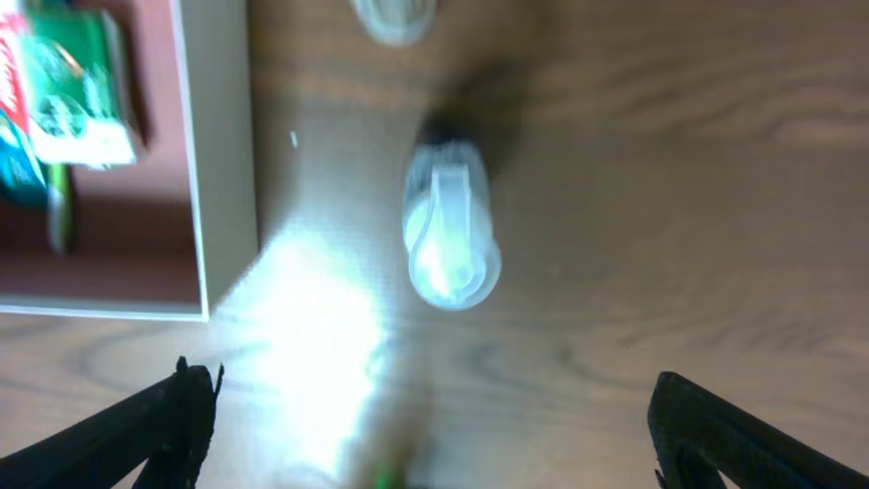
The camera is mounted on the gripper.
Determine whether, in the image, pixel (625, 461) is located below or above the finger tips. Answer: below
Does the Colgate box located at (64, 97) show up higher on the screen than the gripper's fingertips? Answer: yes
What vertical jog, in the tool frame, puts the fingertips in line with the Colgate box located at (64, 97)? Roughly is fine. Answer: up by 4cm
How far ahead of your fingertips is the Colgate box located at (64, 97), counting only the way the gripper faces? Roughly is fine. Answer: ~20cm
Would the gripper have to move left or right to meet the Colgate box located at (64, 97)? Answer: left
